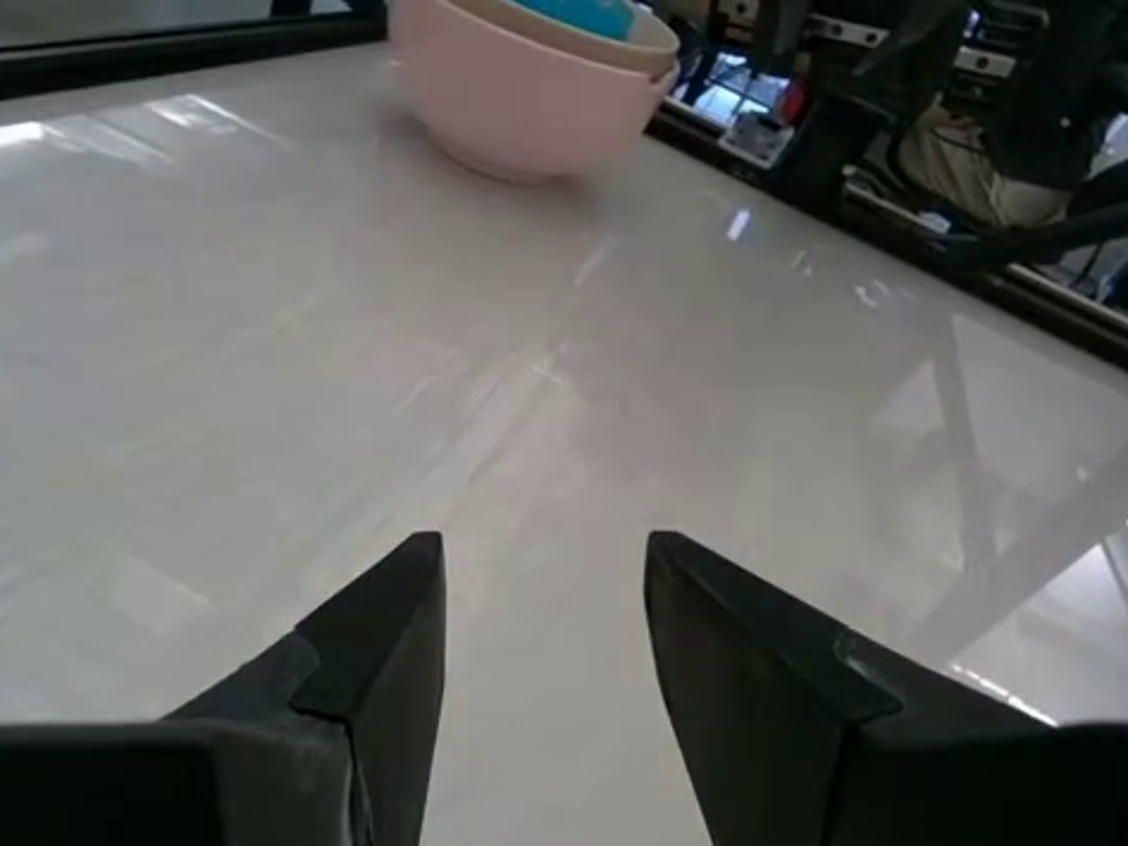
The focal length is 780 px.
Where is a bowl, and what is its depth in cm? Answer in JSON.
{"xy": [532, 110], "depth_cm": 46.7}
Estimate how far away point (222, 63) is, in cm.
55.8
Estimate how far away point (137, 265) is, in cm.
33.4
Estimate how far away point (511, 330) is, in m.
0.399
